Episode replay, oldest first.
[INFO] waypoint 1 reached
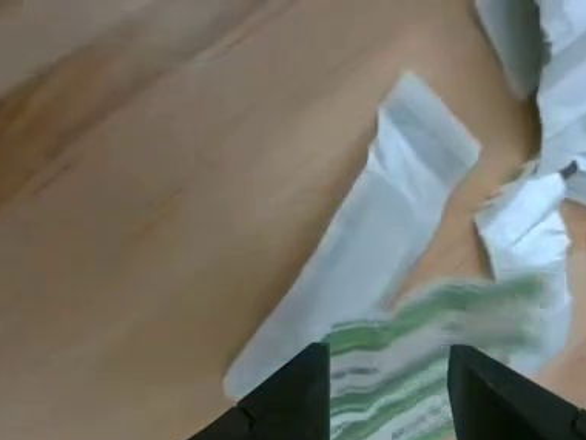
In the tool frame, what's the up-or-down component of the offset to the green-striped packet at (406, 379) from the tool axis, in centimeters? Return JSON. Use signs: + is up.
{"up_cm": -2.0}
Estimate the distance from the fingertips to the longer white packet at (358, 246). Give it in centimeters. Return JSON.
{"result_cm": 3.0}
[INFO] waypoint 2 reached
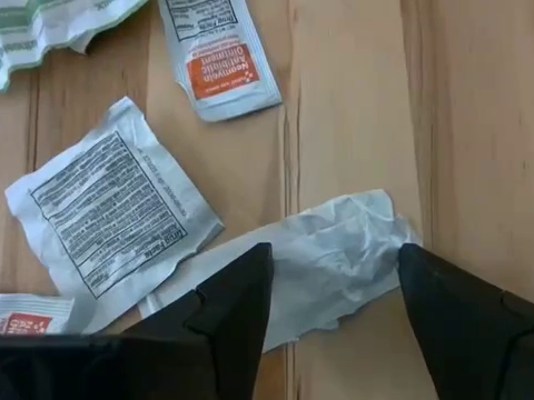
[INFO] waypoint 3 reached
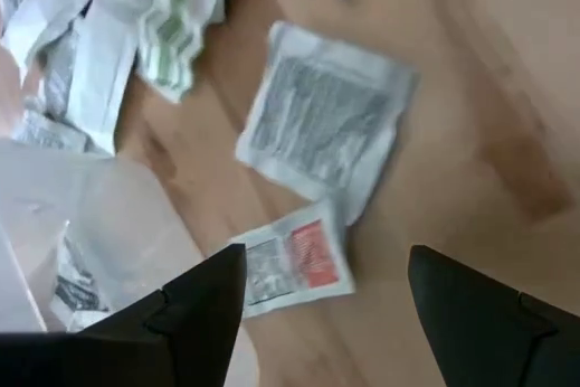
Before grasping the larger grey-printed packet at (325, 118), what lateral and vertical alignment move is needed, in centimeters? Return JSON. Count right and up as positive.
{"right_cm": -0.2, "up_cm": 4.1}
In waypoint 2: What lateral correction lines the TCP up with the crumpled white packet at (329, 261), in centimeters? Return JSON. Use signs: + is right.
{"right_cm": -0.3}
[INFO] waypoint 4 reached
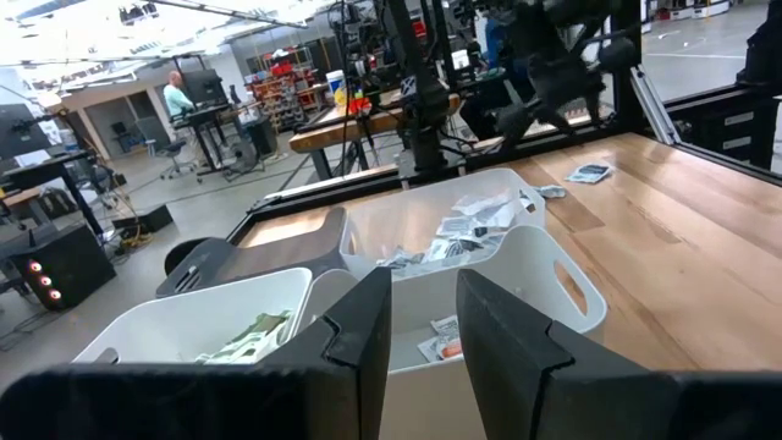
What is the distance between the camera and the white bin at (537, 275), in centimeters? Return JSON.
{"result_cm": 34.9}
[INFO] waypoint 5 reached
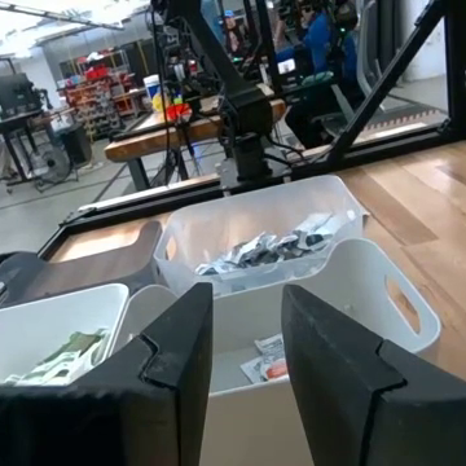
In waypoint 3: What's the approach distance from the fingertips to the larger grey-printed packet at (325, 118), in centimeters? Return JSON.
{"result_cm": 3.0}
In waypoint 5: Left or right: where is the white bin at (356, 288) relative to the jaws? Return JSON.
{"result": "right"}
